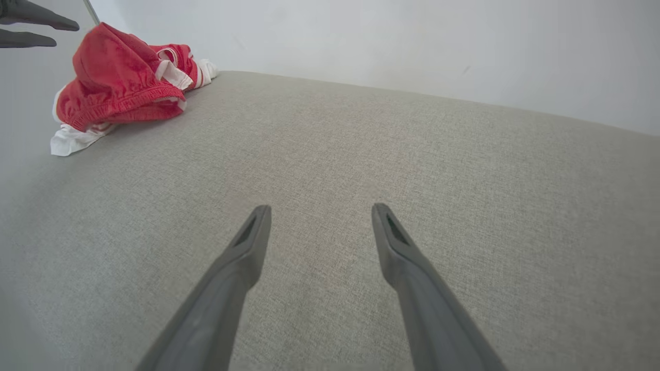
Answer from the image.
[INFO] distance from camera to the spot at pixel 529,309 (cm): 14.8
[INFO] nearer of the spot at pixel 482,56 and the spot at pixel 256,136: spot at pixel 256,136
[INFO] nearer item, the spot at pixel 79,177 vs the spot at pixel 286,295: spot at pixel 286,295
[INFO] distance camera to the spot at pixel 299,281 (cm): 17.8
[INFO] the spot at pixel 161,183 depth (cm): 26.8
